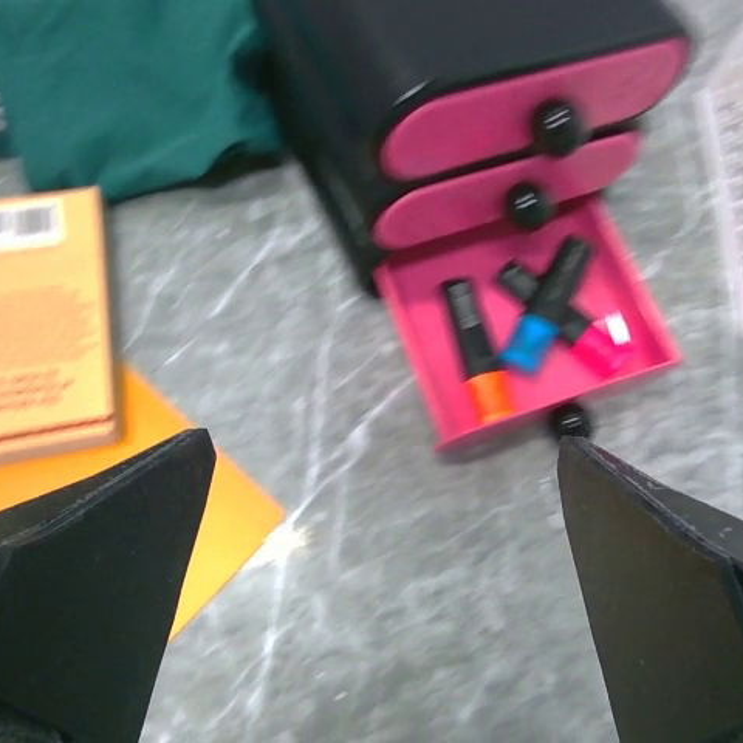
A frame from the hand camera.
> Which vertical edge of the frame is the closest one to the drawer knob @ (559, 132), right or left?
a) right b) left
a
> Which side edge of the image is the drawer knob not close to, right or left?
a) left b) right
a
